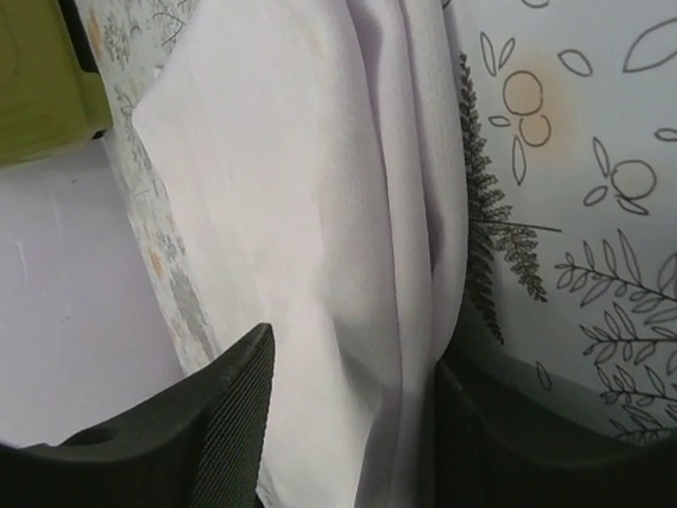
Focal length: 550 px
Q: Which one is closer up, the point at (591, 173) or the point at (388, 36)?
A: the point at (591, 173)
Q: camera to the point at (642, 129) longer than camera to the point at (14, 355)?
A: no
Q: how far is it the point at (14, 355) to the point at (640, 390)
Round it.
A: 82 cm
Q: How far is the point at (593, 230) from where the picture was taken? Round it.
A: 9 cm
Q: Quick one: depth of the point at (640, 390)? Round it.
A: 9 cm
